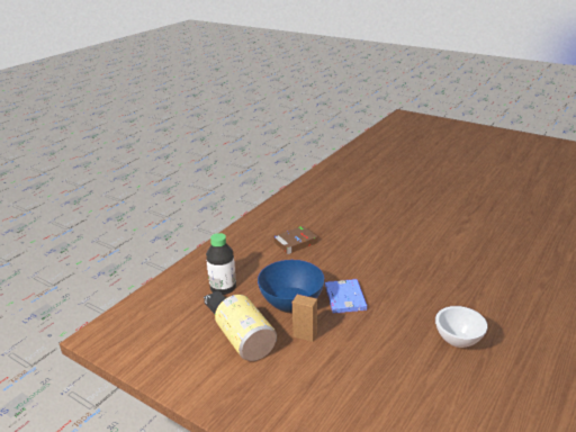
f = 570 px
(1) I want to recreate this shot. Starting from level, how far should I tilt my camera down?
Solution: 30 deg.
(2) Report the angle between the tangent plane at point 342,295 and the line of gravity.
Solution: 90 deg.
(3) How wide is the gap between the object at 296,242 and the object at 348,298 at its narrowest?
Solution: 0.146 m.
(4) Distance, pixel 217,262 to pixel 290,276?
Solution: 0.158 m.
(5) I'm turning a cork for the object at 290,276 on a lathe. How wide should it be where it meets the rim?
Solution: 0.128 m.
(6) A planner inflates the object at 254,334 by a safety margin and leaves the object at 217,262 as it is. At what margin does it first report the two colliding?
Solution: 0.095 m.
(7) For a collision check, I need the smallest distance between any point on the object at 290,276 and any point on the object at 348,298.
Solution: 0.025 m.
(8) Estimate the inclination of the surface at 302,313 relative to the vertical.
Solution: 0 deg.
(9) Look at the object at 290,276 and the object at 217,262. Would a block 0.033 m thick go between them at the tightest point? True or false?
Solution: True.
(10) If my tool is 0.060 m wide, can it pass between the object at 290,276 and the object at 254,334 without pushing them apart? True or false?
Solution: False.
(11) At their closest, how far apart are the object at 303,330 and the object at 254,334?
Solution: 0.044 m.
